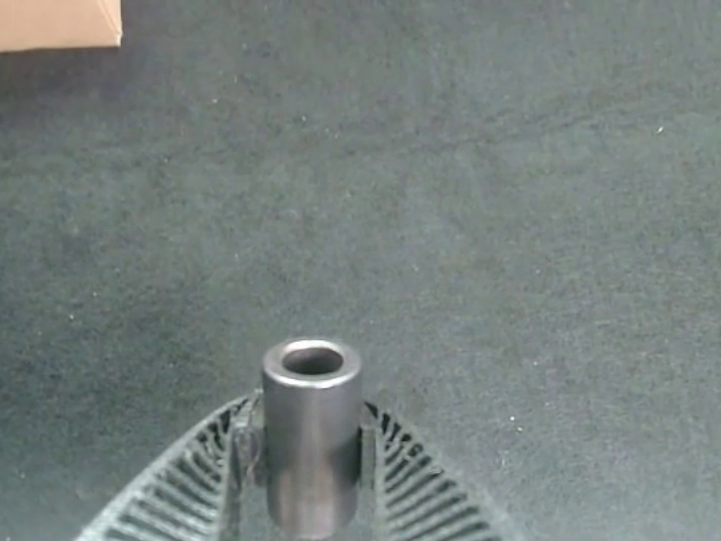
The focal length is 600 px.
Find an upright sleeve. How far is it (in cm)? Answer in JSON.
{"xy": [308, 465], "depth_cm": 11.8}
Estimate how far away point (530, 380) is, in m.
0.20
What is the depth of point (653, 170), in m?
0.22
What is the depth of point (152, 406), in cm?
19.4
